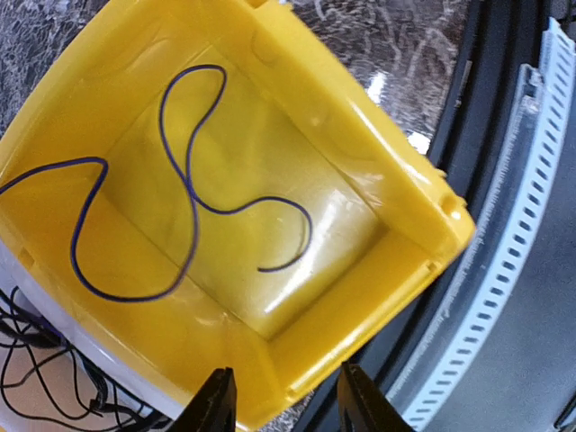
<question>To spot the slotted white strip near the end of an edge-to-edge sweep of the photo, should the sweep begin at the left or right edge?</question>
<answer>left</answer>
<question>Does the slotted white strip come before or after the image centre in a right-to-left scan?</question>
<answer>before</answer>
